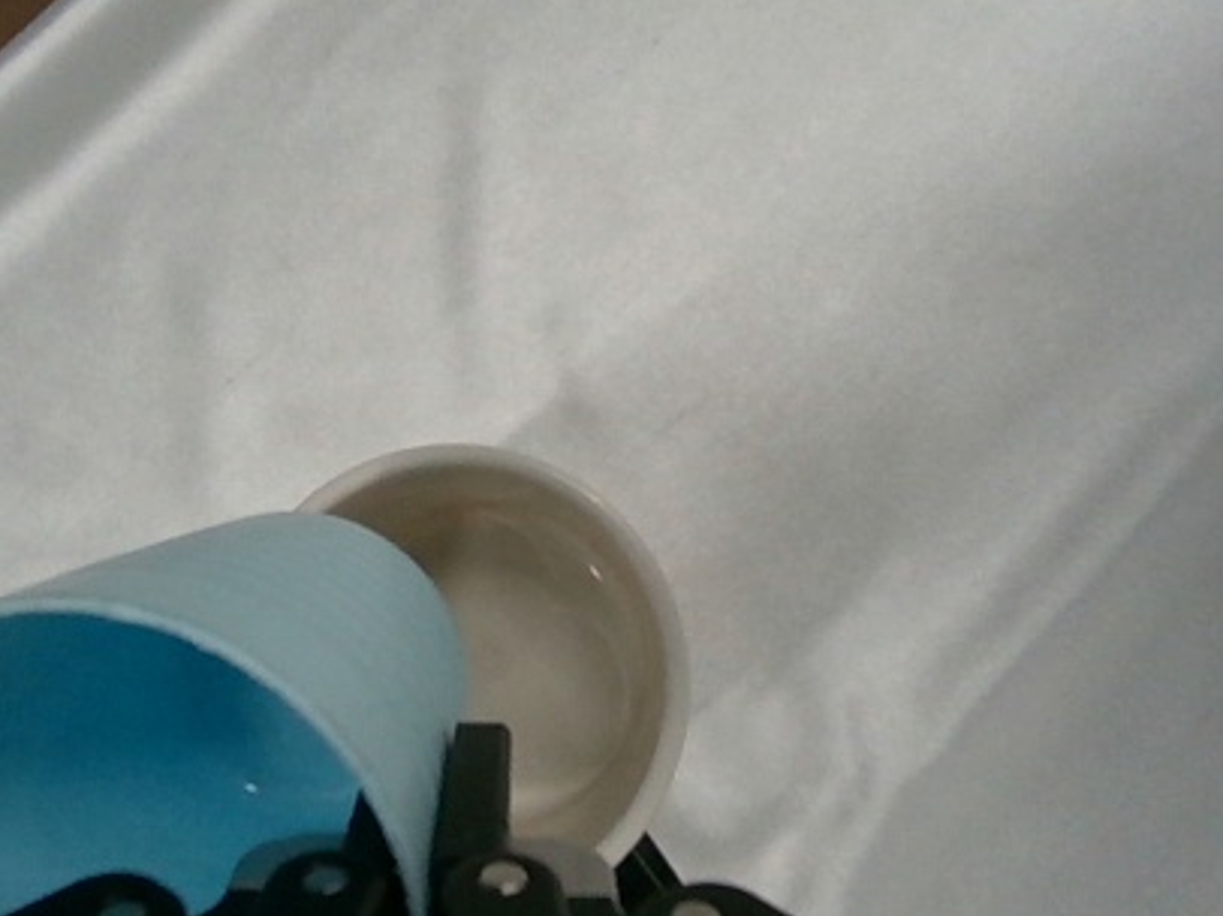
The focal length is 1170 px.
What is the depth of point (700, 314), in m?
0.332
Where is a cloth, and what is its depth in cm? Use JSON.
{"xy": [899, 100], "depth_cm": 33.9}
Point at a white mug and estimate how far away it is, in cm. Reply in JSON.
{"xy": [567, 628], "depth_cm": 31.3}
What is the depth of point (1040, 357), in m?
0.321
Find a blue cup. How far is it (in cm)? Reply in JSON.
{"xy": [115, 778], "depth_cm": 18.6}
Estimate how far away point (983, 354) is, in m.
0.323
